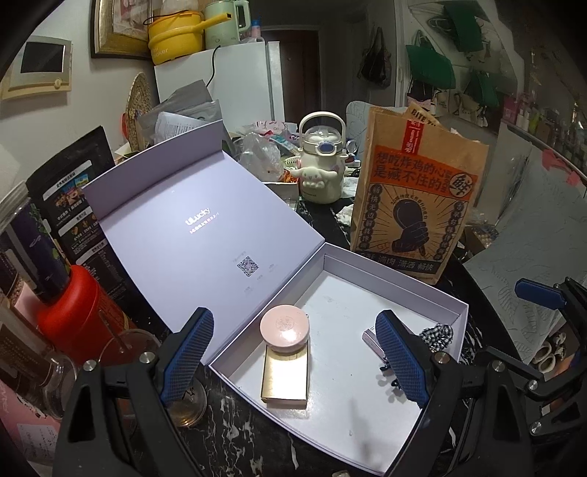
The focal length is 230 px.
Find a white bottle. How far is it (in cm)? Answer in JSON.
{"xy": [320, 164], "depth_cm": 41.2}
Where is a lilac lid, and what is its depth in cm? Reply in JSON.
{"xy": [183, 235], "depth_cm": 24.0}
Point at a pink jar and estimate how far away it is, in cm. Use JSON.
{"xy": [284, 326], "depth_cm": 21.4}
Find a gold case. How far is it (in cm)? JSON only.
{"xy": [284, 377], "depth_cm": 19.5}
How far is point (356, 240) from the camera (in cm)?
29.3
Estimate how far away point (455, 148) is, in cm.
17.8
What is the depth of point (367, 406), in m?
0.193
